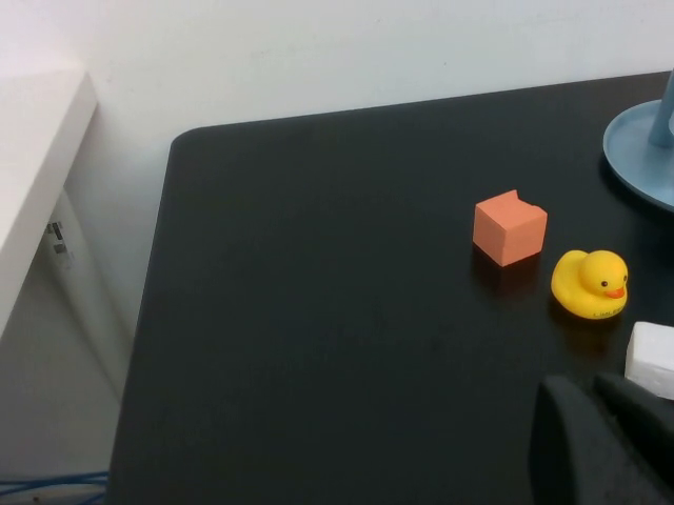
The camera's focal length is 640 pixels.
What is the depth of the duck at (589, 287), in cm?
43.3
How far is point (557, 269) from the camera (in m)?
0.45
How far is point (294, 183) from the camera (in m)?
0.59
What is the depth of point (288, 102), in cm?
68.8
